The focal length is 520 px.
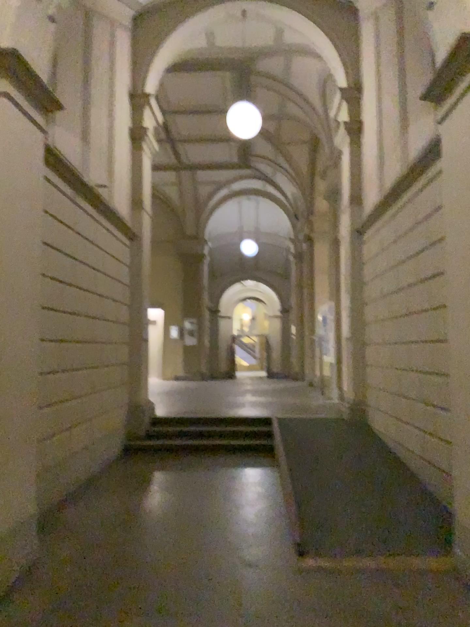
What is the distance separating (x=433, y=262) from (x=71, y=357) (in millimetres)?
3353

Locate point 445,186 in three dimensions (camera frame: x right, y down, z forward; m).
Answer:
(1.37, -0.78, 3.40)

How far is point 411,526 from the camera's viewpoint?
3.86 meters

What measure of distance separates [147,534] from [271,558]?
99cm

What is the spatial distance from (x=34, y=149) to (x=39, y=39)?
0.72 meters

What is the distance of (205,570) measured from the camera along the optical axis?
3.25 metres

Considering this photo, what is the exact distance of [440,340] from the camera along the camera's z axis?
4496mm

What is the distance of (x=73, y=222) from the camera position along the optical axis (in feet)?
16.1

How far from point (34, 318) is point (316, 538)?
245 centimetres

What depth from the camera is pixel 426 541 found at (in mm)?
3619

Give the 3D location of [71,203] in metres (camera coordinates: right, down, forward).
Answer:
(-1.52, -0.96, 4.88)

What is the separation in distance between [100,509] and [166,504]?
0.56 metres

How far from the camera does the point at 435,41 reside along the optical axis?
3.49m

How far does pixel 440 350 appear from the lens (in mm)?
4461

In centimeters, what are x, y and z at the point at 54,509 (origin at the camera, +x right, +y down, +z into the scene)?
(-150, 169, 437)

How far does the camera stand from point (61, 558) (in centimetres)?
341

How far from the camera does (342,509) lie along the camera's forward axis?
4.22 m
